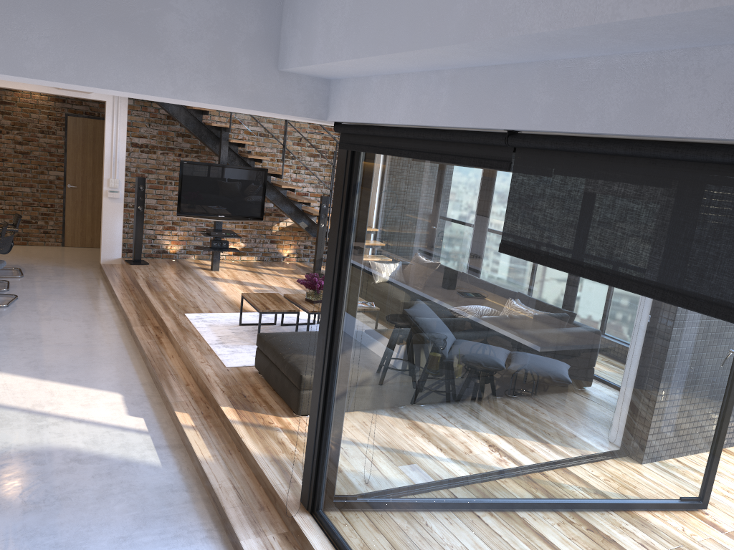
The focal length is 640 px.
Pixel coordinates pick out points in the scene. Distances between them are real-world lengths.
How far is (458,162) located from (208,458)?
277cm

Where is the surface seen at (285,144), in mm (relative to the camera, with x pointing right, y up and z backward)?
(-1134, 1959, -8856)

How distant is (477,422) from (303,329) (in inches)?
183

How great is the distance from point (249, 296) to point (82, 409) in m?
2.10

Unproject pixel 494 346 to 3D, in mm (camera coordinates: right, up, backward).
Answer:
(433, -208, -2150)

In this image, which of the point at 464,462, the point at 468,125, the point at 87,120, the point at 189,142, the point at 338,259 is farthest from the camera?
the point at 87,120

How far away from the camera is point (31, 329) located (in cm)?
633

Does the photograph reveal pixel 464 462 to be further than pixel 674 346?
Yes

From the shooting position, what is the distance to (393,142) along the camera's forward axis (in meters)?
2.55

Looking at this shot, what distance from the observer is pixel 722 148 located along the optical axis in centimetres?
132

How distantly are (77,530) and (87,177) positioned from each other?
321 inches

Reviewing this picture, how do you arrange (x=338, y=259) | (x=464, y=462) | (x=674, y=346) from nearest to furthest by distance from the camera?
(x=674, y=346) < (x=464, y=462) < (x=338, y=259)

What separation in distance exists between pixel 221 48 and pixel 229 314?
4603 millimetres

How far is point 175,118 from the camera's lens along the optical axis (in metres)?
8.56

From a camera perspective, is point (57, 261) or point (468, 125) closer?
point (468, 125)

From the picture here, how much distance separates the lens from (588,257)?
1670mm

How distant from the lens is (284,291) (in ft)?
27.3

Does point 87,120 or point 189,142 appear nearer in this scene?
point 189,142

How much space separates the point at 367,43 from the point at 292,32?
707 millimetres

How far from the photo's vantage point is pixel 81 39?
2.42 meters

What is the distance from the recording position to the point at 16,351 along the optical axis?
5.71 metres

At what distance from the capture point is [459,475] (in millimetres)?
2320

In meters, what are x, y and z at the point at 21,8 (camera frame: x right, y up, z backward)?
(-1.25, 1.00, -2.31)
